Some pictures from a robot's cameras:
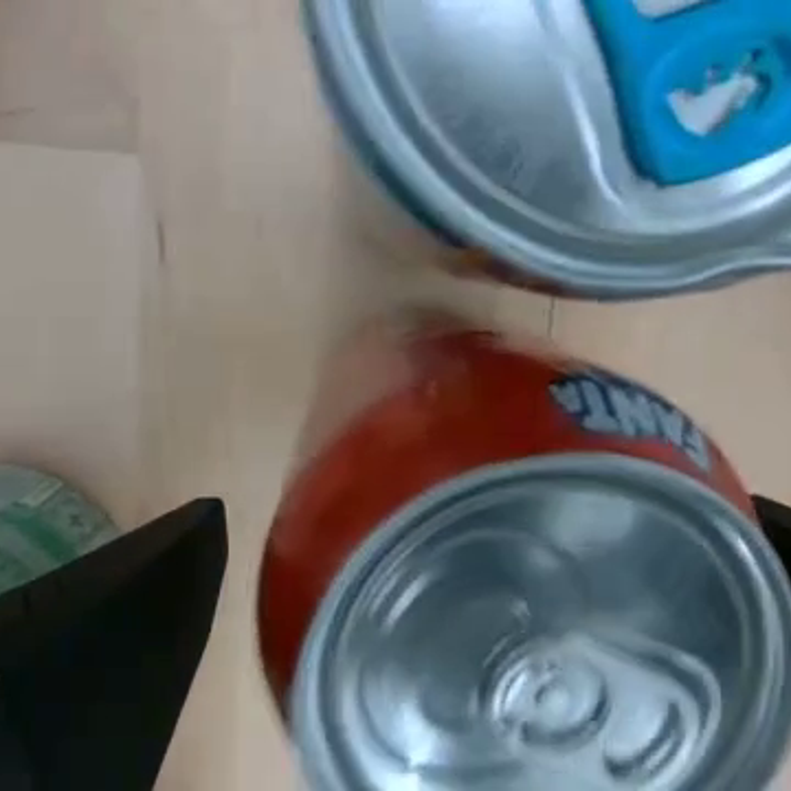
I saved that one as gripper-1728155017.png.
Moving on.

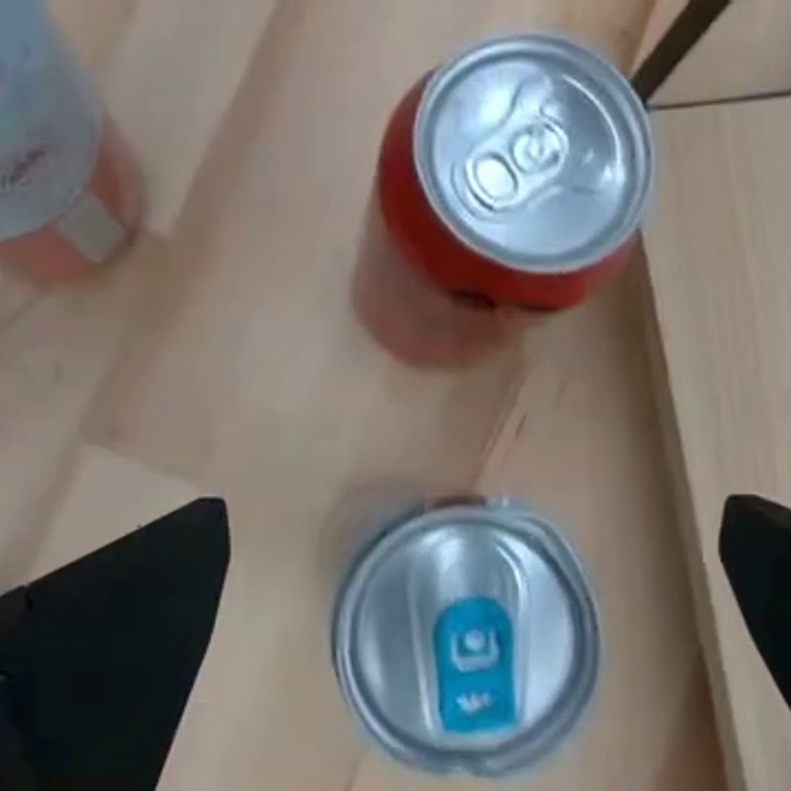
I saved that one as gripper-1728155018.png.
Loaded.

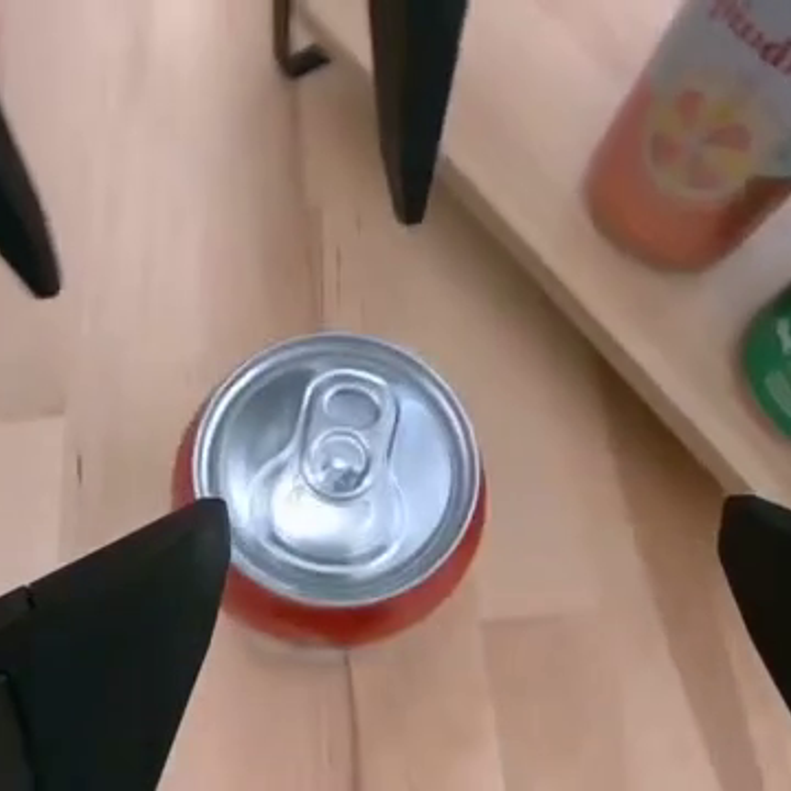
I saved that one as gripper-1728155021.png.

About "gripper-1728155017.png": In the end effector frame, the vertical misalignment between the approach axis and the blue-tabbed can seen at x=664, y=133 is 2.2 inches up.
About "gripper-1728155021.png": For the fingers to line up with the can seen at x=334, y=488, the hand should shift 1.0 inches to the left.
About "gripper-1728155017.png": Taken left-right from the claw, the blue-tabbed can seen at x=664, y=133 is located 0.6 inches to the right.
